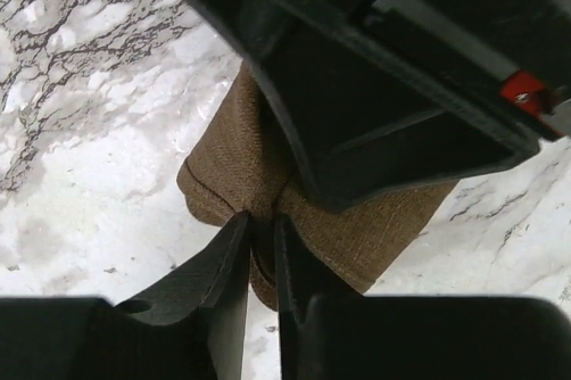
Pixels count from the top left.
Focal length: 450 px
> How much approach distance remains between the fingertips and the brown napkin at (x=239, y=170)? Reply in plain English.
The approach depth from the fingertips to the brown napkin at (x=239, y=170) is about 1 cm.
